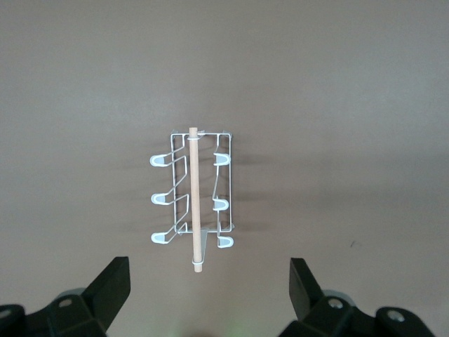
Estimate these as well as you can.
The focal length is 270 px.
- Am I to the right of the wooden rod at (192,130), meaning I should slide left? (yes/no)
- Yes.
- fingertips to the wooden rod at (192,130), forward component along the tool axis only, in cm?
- 28.3 centimeters forward.
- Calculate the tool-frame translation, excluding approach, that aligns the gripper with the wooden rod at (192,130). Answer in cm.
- 4.5 centimeters left, 10.4 centimeters up.
